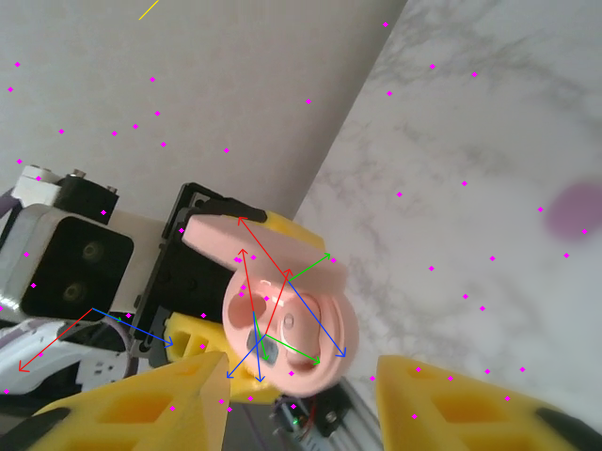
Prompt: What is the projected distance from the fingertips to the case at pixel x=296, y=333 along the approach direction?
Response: 0.024 m.

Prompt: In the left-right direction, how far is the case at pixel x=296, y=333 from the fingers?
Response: Left 0.002 m.

